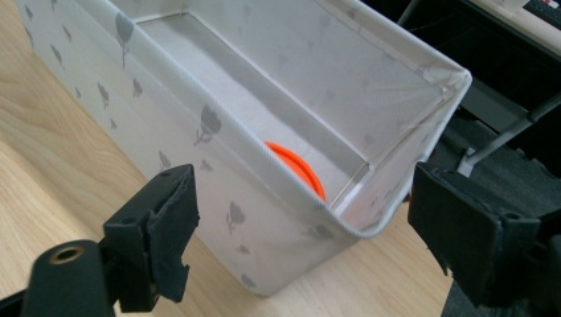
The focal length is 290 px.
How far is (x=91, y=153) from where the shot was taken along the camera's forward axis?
33.9cm

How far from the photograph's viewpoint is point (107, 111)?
1.006ft

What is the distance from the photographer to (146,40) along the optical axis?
0.190 m

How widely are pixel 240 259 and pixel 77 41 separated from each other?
24.6 cm

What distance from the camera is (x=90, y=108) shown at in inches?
13.55

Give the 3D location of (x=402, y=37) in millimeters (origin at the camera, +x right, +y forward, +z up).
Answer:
(148, 344, 145)

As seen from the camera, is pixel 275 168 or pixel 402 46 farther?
pixel 402 46

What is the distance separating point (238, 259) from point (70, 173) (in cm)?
21.6

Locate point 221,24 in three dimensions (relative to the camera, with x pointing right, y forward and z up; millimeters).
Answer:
(-106, 519, 243)

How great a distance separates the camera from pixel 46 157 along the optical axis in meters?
0.321

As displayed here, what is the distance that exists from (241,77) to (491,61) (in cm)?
148.7

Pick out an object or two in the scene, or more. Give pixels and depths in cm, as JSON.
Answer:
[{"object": "bin", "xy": [218, 172], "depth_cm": 20.7}]

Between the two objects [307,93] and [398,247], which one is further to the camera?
[307,93]

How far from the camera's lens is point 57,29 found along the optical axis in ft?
0.908

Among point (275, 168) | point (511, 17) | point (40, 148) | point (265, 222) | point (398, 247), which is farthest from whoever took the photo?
point (511, 17)

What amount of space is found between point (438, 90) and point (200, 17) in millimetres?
436

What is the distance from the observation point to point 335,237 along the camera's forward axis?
0.165 metres

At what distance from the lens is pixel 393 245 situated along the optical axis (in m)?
0.386
